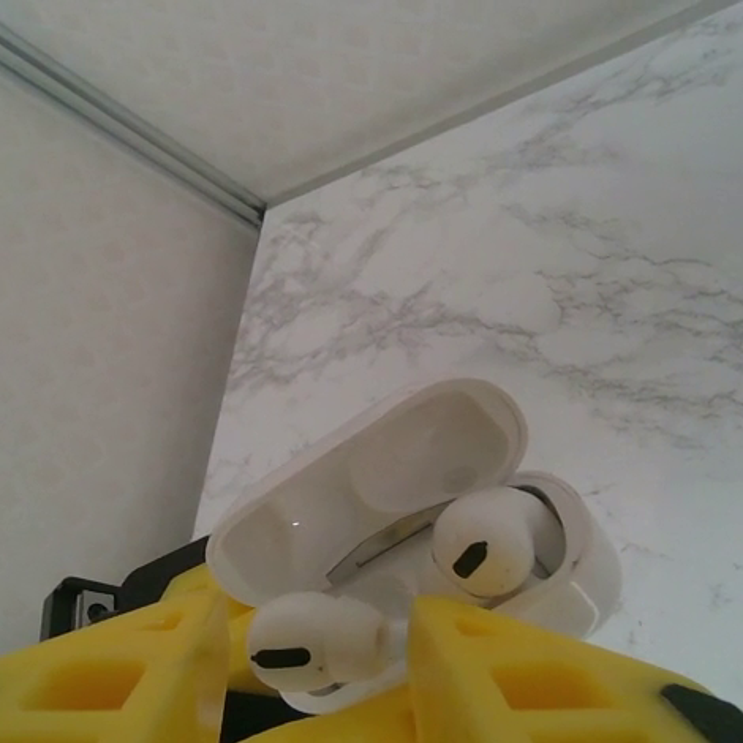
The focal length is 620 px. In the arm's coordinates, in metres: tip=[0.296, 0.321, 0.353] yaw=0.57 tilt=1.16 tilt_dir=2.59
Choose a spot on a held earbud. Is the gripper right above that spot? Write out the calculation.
Held earbud: at (316, 647)
Spot straight below the gripper: (337, 615)
Error right in the picture ≈ -0.003 m
Error up in the picture ≈ -0.005 m
Picture right, in the arm's axes = (cos(yaw), sin(yaw)) = (cos(0.57), sin(0.57)) = (0.842, 0.540)
Picture up, in the arm's axes = (-sin(yaw), cos(yaw)) = (-0.540, 0.842)
Move = error right × picture right + error up × picture up = -0.003 × (0.842, 0.540) + (-0.005) × (-0.540, 0.842) = (0.000, -0.006) m
Goal = tip + move = (0.296, 0.321) + (0.000, -0.006) = (0.296, 0.315) m
Length of the move = √(0.000² + (-0.006)²) = 0.006 m
Lined up (within 0.02 m)? 0.006 < 0.02, so yes
